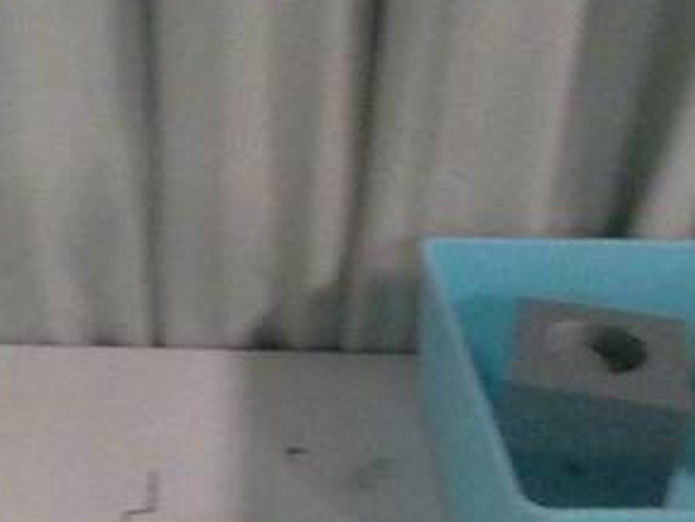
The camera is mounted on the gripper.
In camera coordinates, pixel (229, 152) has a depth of 0.550 metres.
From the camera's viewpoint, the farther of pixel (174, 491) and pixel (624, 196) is pixel (624, 196).
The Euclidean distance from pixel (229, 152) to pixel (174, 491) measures 0.192 metres.
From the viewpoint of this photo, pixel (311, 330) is 0.631 metres away.
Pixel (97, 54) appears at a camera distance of 0.517 metres.
